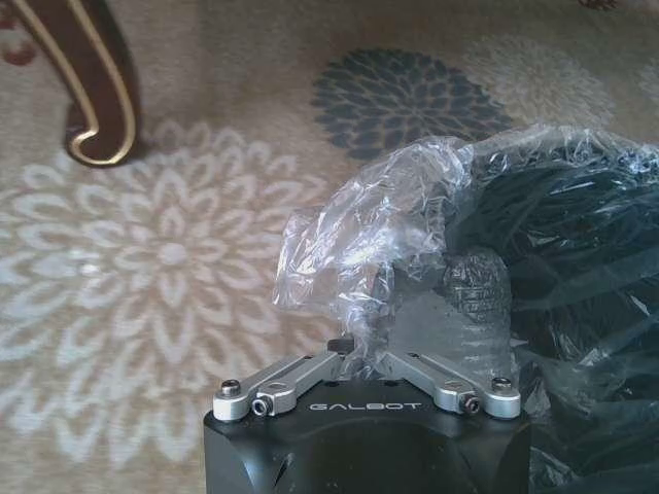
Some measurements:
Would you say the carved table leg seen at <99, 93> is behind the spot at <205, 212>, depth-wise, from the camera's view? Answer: No.
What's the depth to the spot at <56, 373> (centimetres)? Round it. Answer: Roughly 39 centimetres from the viewpoint.
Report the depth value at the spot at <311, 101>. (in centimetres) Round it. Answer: Approximately 67 centimetres.
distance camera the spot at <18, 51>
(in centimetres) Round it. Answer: Somewhere near 60 centimetres.
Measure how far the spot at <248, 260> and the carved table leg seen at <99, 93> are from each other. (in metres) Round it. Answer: ~0.25 metres
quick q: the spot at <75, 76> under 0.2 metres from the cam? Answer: No.
